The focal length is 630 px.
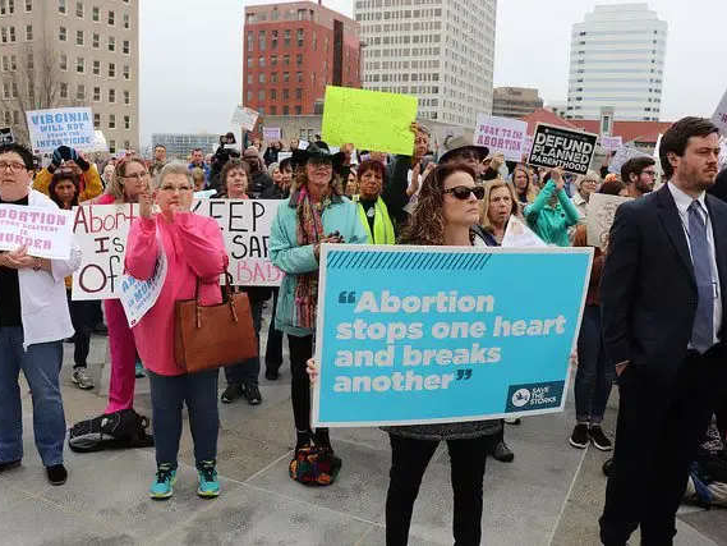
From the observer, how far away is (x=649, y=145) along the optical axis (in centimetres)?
7852

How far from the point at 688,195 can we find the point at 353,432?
9.81 ft

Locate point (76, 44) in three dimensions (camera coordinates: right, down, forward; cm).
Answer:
(-3167, -2520, 6896)

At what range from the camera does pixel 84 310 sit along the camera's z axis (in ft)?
19.9

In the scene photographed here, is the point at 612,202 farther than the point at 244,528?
Yes

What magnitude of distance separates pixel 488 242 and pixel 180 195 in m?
1.85

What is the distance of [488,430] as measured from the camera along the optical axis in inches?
108

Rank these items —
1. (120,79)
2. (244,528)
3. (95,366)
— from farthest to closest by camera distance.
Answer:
1. (120,79)
2. (95,366)
3. (244,528)

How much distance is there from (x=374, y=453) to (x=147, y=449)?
1.64 meters

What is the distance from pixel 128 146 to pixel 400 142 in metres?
77.1

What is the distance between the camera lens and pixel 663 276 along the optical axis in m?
2.96

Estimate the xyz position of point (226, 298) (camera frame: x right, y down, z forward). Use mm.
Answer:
(-829, 155, 3815)

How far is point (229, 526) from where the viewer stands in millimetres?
3518

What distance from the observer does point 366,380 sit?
2.57m

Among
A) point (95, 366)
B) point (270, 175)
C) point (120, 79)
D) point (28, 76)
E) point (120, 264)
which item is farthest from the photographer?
point (120, 79)

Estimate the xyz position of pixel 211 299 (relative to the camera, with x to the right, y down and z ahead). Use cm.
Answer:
(-92, 16, 382)

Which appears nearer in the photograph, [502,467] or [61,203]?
[502,467]

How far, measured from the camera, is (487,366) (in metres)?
2.71

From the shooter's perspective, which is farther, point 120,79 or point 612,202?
point 120,79

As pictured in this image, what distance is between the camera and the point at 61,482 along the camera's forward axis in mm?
3949

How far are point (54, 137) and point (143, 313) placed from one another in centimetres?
640

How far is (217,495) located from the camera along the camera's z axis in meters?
3.84

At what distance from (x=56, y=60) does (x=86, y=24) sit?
8972 millimetres
